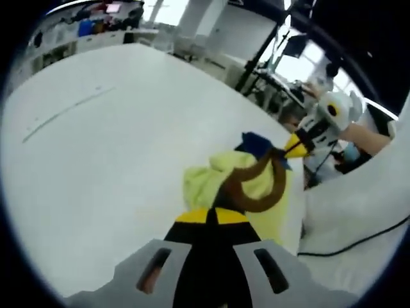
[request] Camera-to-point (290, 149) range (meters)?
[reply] around 0.231 meters
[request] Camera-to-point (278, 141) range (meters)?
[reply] around 0.418 meters
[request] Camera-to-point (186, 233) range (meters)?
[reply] around 0.068 meters
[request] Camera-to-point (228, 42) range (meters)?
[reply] around 3.480 meters
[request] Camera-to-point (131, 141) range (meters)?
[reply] around 0.197 meters
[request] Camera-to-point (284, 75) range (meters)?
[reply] around 3.218 meters
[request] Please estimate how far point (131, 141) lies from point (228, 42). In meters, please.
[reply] around 4.904 meters
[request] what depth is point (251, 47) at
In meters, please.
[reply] around 3.298 meters
